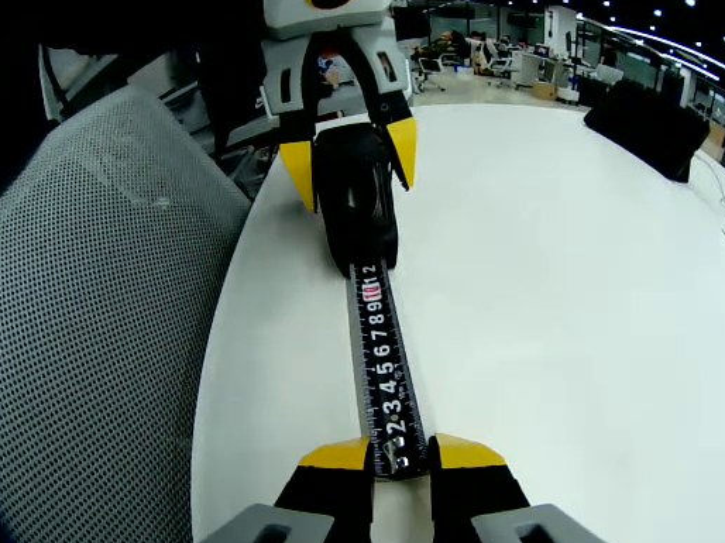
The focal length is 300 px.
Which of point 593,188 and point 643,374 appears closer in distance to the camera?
point 643,374

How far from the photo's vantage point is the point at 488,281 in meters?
0.18

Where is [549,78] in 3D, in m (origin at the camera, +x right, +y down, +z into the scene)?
(2.735, -3.106, 3.248)

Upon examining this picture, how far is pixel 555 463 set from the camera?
0.09m

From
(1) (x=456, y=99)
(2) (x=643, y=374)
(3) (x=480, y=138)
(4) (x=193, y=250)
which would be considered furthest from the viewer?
(1) (x=456, y=99)

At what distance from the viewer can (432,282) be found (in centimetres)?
18.4

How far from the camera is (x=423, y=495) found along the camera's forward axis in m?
0.10

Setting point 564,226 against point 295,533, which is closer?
point 295,533

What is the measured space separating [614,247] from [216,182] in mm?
371

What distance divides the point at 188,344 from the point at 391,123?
0.684ft

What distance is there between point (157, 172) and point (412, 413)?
26.1 centimetres

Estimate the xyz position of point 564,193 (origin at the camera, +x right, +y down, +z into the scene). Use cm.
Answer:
(19.3, -8.1, 23.7)

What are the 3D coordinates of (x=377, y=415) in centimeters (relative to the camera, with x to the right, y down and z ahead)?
(0.6, 6.3, 12.2)

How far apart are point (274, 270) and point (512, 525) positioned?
0.21 m

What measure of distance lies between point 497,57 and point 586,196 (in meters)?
5.27

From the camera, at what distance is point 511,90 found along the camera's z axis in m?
3.53

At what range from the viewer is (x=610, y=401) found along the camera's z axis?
0.10 metres

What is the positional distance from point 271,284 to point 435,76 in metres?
5.26

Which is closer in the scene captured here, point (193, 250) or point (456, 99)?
point (193, 250)

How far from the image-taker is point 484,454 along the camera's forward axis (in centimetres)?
7.6

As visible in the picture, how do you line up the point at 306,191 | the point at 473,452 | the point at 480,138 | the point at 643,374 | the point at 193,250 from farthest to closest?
the point at 480,138 > the point at 193,250 > the point at 306,191 > the point at 643,374 > the point at 473,452

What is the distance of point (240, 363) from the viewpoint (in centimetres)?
16.5

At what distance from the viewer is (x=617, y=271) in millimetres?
161
